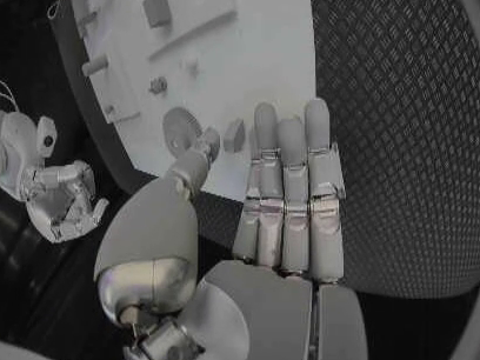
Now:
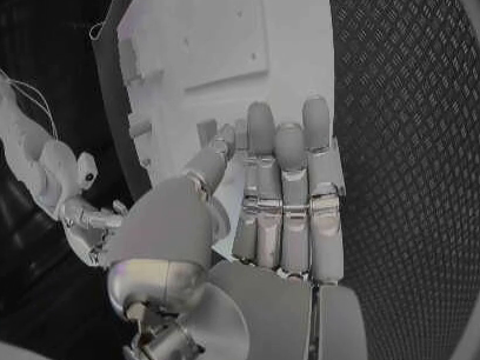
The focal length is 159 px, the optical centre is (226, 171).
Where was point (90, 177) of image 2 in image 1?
[49, 140]
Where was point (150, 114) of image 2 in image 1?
[105, 48]
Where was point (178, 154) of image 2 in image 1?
[135, 75]
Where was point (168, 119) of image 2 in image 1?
[122, 39]
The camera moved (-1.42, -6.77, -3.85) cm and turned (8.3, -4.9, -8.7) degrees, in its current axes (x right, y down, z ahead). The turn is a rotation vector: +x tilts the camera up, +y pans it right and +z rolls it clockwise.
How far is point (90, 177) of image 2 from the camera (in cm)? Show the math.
In image 1: (49, 140)
Lens distortion: too large to triangulate
Estimated depth ≈ 23.2 cm
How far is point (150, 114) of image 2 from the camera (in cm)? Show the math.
In image 1: (105, 48)
Lens distortion: too large to triangulate
Estimated depth ≈ 23.2 cm
